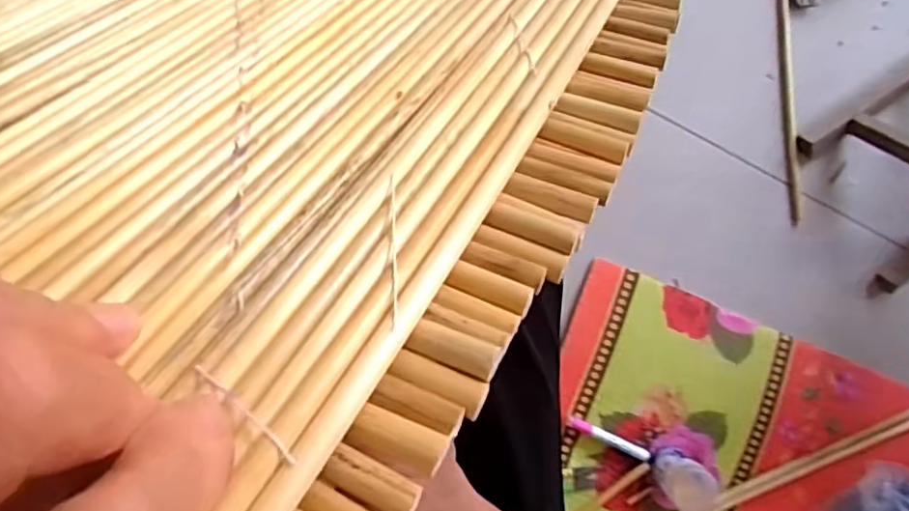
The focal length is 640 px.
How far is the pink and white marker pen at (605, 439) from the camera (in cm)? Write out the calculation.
Edges: (566, 419), (651, 459)
True span across the view ~ 10.7 cm
Span in the image = sqrt((651 - 566)**2 + (459 - 419)**2) = 94 px
Distance = focal length * true span / span in the image = 640 * 10.7 / 94 = 72.9 cm
